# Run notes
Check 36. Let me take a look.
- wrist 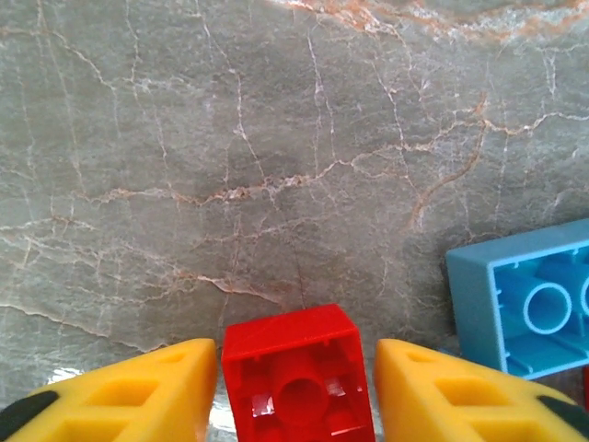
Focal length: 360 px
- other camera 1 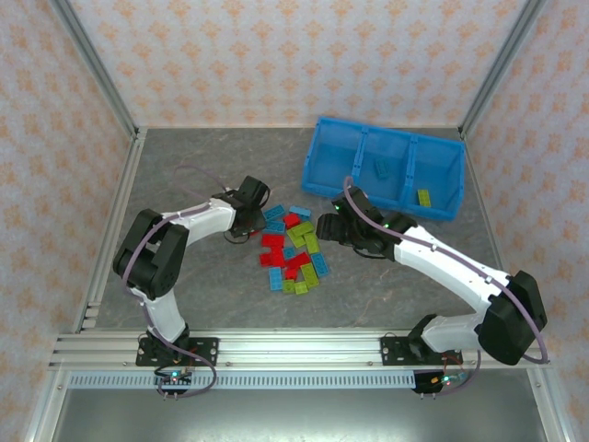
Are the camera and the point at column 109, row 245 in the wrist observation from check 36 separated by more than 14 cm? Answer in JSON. {"answer": false}
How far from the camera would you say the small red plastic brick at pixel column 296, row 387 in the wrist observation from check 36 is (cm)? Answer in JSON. {"answer_cm": 8.4}
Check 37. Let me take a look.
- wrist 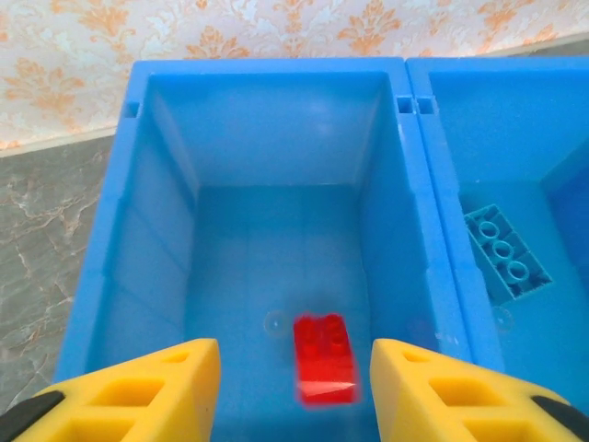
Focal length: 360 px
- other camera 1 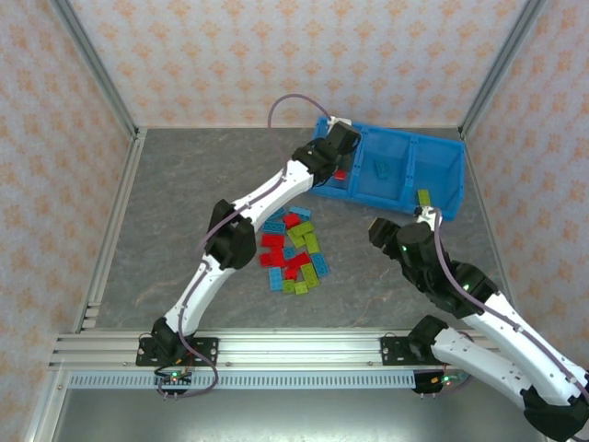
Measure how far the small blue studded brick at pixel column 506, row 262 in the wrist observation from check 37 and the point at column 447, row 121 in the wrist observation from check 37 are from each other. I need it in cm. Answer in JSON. {"answer_cm": 10.3}
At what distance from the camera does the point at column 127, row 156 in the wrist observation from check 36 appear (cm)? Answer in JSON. {"answer_cm": 9.6}
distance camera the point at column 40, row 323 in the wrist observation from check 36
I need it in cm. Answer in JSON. {"answer_cm": 9.7}
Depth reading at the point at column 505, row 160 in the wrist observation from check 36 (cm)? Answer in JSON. {"answer_cm": 10.9}
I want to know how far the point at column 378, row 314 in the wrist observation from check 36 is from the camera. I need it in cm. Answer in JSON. {"answer_cm": 10.8}
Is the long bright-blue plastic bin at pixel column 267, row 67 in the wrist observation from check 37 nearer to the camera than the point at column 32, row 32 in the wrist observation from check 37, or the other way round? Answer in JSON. {"answer": "long bright-blue plastic bin at pixel column 267, row 67 in the wrist observation from check 37"}
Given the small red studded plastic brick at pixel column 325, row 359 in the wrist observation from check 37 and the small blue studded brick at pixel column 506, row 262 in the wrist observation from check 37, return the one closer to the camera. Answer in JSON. {"answer": "small red studded plastic brick"}
